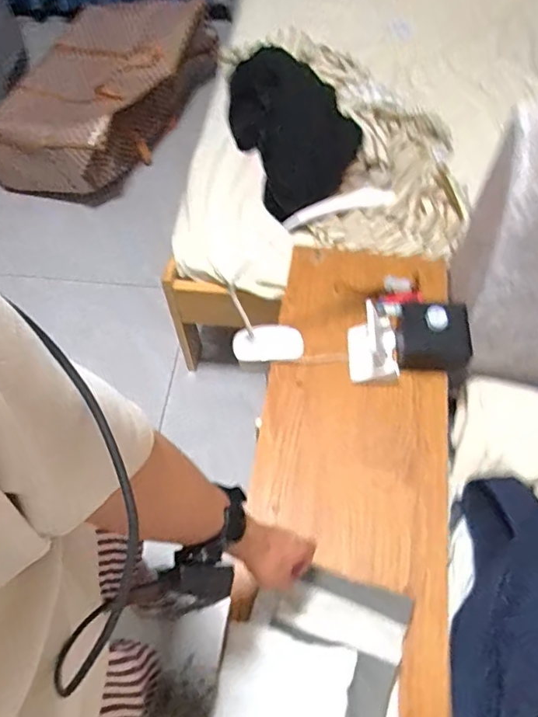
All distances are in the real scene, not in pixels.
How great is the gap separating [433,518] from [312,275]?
47.7 cm

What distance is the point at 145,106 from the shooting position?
201.2cm

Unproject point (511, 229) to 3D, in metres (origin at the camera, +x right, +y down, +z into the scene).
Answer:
(0.358, -0.191, 0.816)

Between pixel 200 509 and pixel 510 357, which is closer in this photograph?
pixel 200 509

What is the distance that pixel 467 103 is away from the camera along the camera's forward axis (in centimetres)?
180.3

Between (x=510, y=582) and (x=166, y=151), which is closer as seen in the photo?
(x=510, y=582)

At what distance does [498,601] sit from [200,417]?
3.282 ft

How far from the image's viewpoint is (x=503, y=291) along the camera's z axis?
2.890 ft

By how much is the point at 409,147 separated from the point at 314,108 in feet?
0.797

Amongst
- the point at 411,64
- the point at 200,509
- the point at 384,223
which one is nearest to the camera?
the point at 200,509

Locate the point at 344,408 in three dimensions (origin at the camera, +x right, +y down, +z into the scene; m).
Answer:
(0.124, 0.084, 0.909)

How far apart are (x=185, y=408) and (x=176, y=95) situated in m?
1.244

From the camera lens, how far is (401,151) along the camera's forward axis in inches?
49.53

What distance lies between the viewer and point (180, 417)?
1670mm

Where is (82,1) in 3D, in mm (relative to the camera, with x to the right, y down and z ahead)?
(-816, -1565, 2358)

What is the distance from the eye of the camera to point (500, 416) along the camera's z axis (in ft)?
3.267

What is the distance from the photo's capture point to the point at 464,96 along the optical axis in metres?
1.797

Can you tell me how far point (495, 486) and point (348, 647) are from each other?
1.351 ft

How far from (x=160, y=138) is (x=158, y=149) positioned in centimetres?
5.0

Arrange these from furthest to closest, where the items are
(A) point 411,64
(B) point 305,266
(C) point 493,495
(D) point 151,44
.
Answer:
(D) point 151,44, (A) point 411,64, (B) point 305,266, (C) point 493,495

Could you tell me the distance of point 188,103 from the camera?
2.109 m

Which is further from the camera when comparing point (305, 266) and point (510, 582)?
point (305, 266)

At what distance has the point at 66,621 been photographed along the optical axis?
0.395 metres
